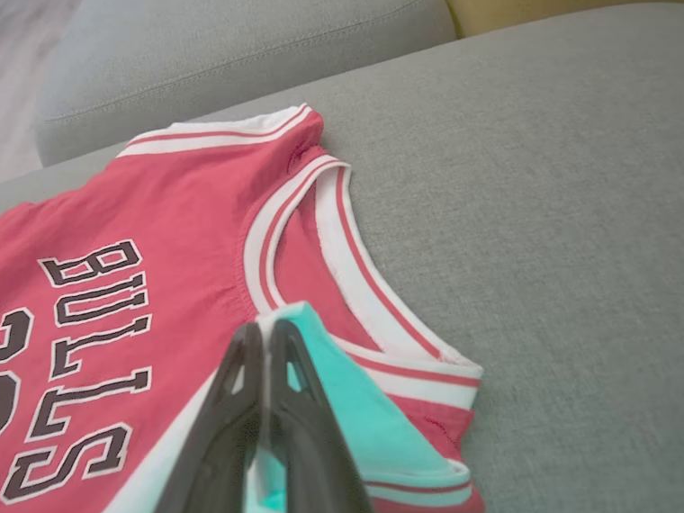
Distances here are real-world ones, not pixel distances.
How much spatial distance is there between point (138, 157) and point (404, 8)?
1.288ft

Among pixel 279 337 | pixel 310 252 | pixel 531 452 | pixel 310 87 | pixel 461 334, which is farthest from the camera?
pixel 310 87

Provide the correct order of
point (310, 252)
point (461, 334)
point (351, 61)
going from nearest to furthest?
point (461, 334)
point (310, 252)
point (351, 61)

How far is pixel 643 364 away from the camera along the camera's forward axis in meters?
0.196

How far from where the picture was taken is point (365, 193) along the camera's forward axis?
0.275 meters

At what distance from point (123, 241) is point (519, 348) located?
22.9cm

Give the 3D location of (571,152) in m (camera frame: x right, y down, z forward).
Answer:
(0.126, -0.057, 0.278)

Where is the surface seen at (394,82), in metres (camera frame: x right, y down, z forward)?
(0.038, -0.132, 0.362)

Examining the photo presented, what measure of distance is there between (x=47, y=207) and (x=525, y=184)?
309 mm

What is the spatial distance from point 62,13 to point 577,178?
2461 millimetres

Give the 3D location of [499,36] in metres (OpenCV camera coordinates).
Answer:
(0.121, -0.173, 0.391)

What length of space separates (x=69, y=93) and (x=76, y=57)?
73 millimetres

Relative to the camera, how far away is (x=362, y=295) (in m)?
0.223

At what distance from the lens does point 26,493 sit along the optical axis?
0.175 m

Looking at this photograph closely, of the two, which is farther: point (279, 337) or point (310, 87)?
point (310, 87)

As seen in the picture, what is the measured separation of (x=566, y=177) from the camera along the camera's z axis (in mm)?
266

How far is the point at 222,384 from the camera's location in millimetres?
80

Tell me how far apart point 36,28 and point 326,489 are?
2554mm

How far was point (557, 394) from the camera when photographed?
191 millimetres

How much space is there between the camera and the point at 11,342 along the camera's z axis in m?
0.229

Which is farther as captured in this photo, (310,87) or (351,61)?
(351,61)

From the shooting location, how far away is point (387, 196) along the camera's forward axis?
0.270 meters

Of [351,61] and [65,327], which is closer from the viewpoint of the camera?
[65,327]
